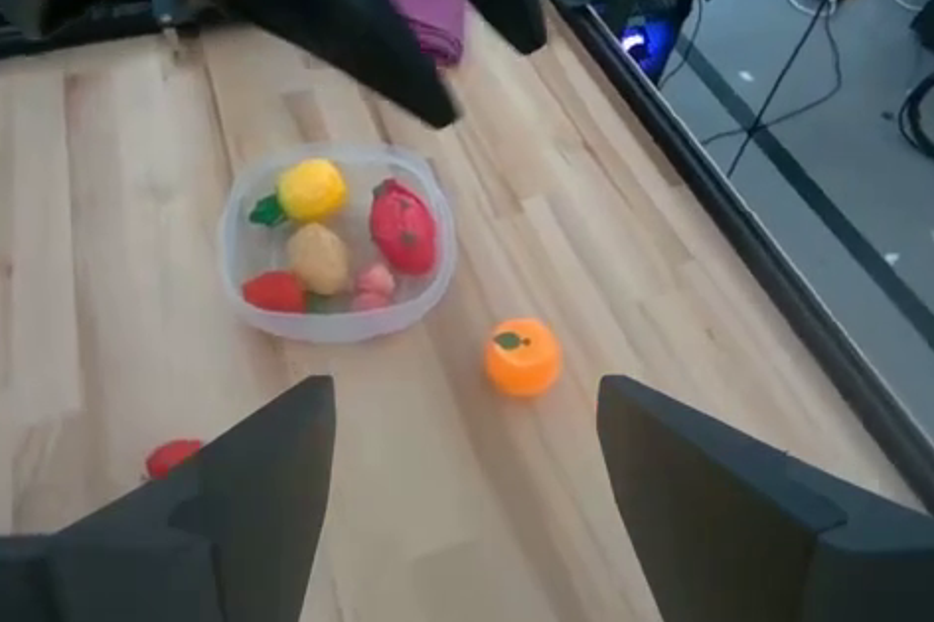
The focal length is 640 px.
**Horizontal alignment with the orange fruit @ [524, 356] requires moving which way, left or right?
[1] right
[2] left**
[1]

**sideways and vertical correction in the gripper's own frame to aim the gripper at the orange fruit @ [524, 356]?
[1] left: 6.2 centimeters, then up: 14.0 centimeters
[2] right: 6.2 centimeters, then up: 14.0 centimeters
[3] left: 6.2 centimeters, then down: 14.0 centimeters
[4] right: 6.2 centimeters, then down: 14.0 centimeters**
[4]

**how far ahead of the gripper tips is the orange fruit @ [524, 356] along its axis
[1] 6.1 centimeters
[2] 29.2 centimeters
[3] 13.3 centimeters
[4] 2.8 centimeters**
[2]

